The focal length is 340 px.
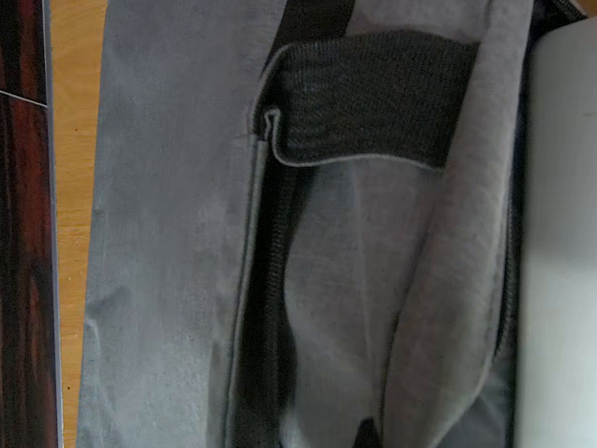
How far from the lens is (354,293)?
100 mm

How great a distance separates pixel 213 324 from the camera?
0.460ft

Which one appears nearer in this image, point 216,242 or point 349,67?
point 349,67

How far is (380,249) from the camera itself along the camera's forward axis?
94mm

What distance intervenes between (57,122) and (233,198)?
1.276 feet

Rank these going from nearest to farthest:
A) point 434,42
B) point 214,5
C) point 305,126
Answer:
point 434,42 < point 305,126 < point 214,5

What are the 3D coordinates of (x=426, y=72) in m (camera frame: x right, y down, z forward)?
(0.034, -0.038, 0.087)

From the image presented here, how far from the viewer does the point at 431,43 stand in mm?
87

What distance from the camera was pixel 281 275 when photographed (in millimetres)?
119

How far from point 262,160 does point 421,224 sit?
0.06 m

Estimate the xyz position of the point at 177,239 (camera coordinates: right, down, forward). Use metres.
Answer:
(-0.054, 0.007, 0.177)

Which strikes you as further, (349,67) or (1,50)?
(1,50)

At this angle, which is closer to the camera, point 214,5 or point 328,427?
point 328,427

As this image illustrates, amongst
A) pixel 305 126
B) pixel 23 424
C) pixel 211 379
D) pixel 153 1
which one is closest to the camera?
pixel 305 126

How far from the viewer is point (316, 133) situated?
0.344ft

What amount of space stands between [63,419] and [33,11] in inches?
18.00

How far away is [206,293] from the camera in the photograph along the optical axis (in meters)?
0.15

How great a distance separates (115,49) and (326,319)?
0.24 metres

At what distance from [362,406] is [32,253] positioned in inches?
20.62

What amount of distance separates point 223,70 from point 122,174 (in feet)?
0.38

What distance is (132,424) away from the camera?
0.21 meters

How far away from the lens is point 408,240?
90mm

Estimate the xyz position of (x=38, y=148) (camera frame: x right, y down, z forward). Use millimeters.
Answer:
(-310, -86, 509)
